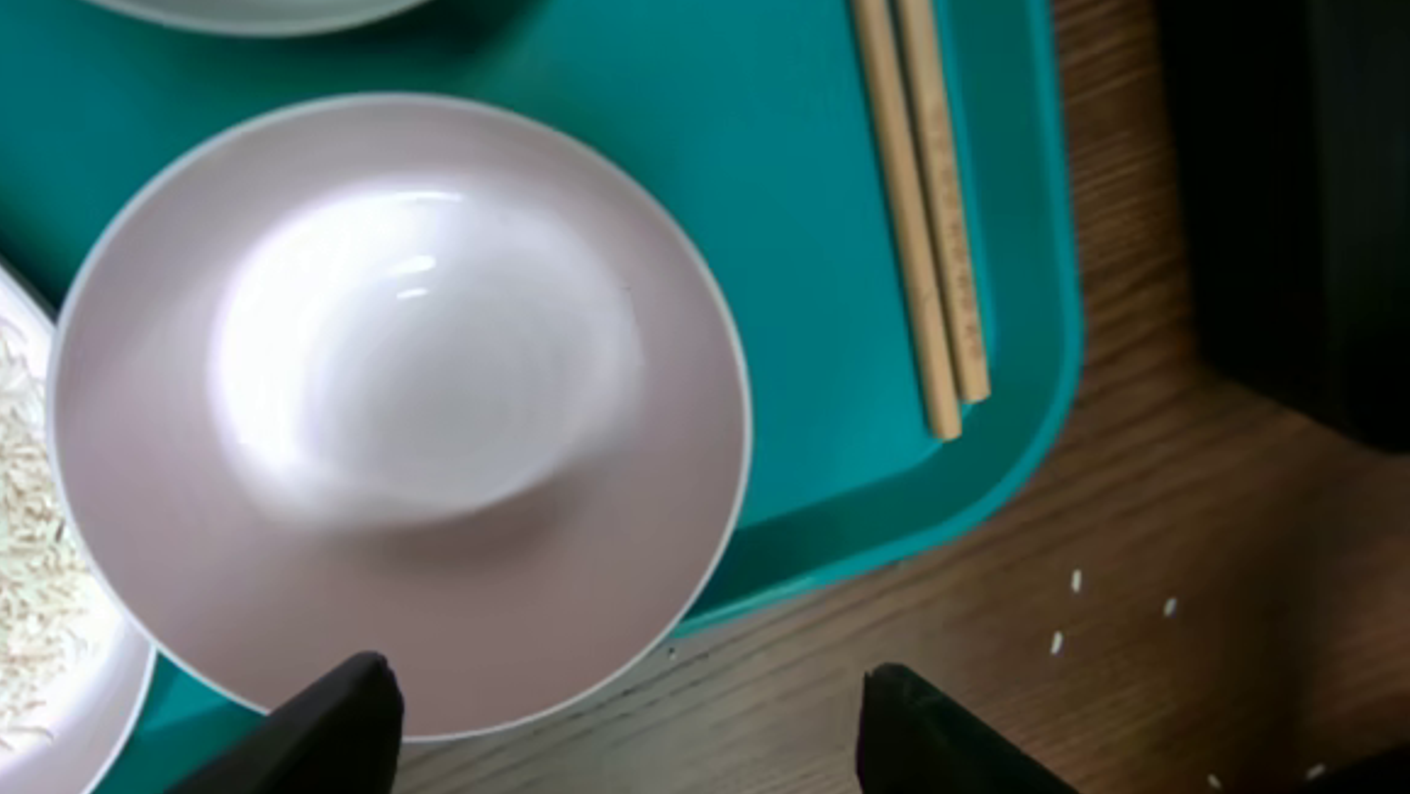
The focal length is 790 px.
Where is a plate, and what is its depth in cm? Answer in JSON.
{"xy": [400, 388], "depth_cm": 18.0}
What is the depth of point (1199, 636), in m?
0.249
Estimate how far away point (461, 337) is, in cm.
18.0
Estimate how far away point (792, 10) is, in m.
0.176
